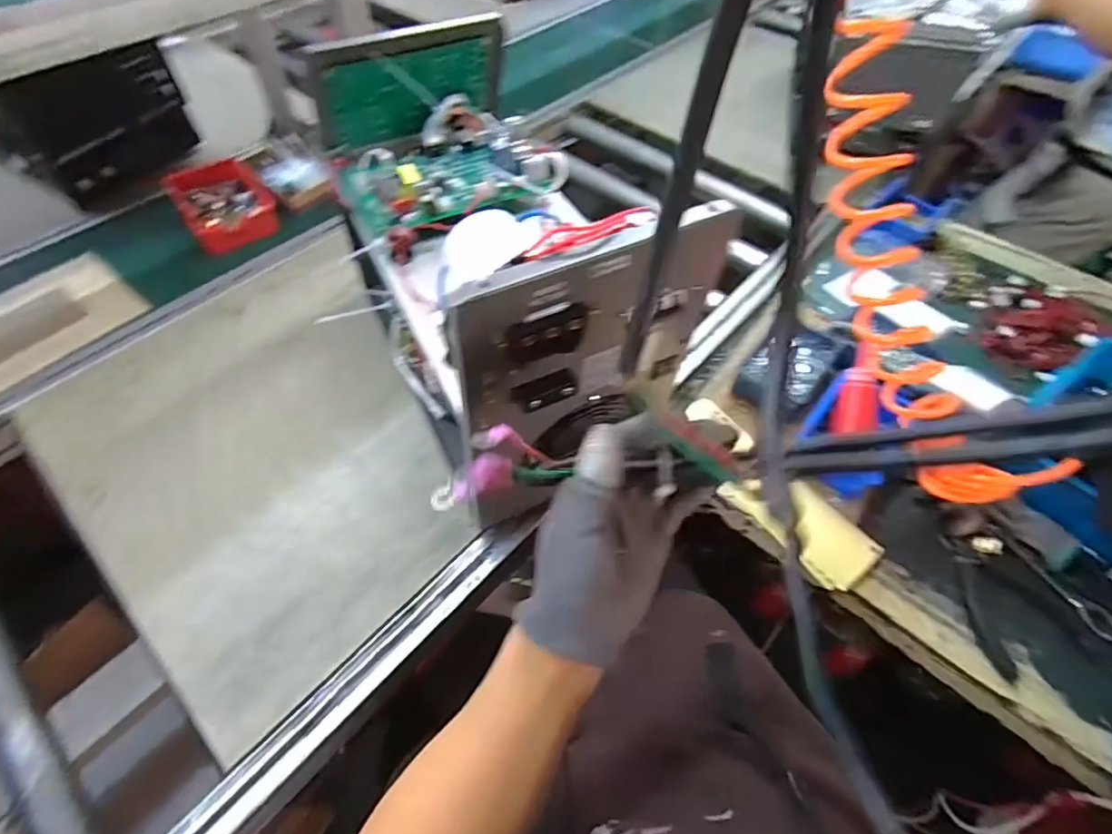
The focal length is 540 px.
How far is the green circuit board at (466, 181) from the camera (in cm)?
61.0
